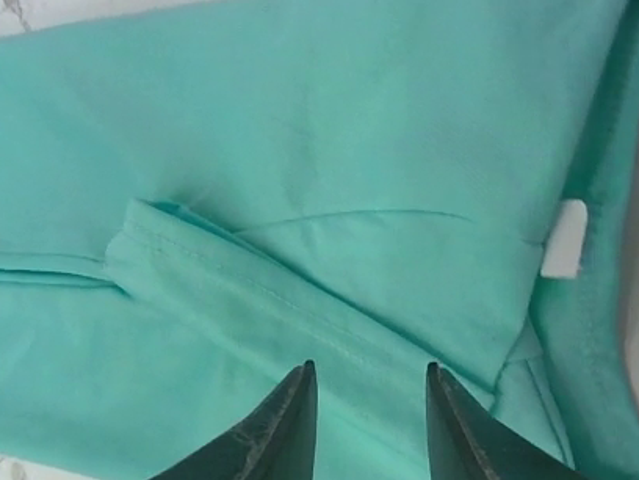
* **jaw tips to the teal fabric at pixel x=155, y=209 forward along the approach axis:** 11.3 cm
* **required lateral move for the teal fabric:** left
